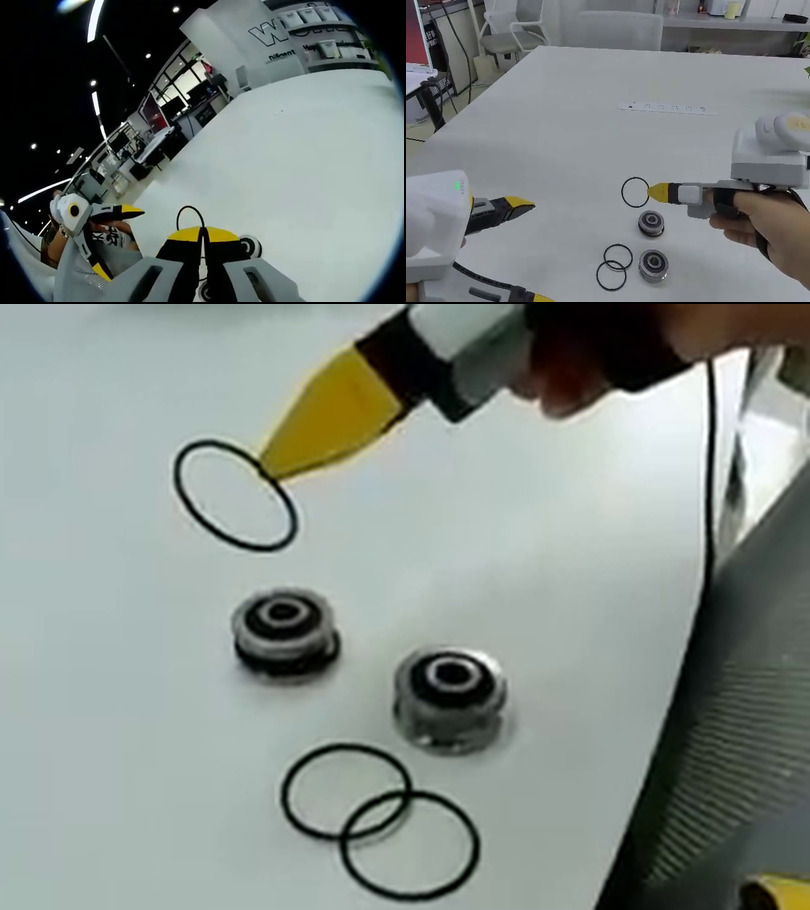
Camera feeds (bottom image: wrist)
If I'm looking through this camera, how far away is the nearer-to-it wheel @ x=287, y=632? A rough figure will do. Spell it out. Eleven inches.
